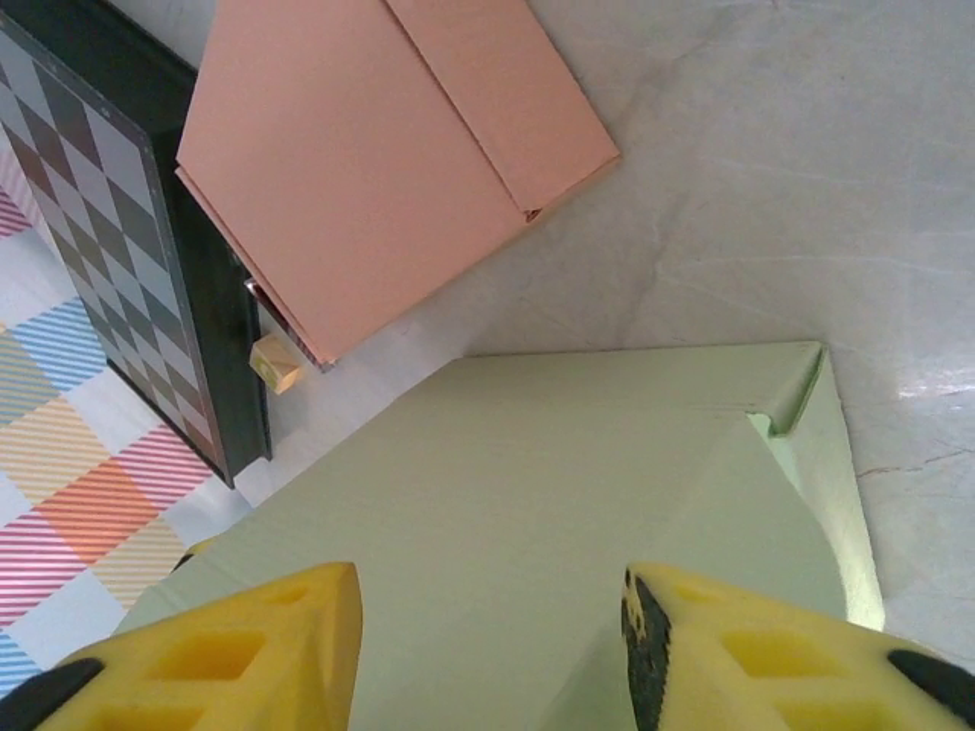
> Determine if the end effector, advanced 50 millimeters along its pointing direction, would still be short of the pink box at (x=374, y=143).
Yes.
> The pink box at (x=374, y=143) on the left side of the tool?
Yes.
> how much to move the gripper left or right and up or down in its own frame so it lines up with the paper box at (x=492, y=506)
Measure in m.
Right 0.001 meters, then down 0.024 meters.
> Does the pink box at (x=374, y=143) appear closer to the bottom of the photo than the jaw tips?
No.
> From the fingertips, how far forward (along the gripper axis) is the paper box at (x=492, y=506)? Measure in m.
0.050 meters.
